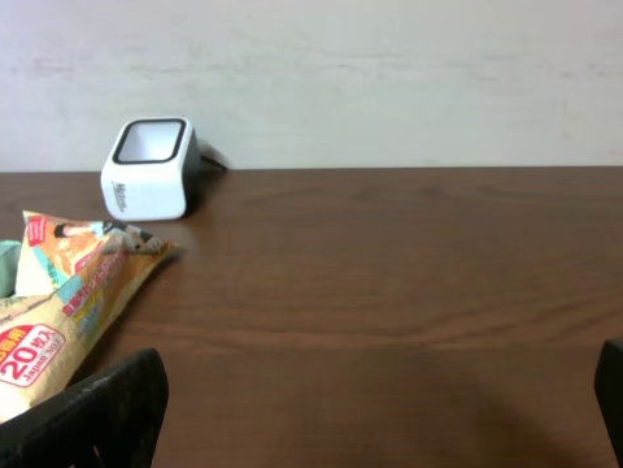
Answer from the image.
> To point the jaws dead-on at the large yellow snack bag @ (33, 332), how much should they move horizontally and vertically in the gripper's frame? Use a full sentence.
In the gripper's frame, pointing the fingers straight at the large yellow snack bag @ (33, 332) calls for a shift of 217 mm left and 96 mm down.
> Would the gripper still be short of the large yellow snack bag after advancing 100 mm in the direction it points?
Yes.
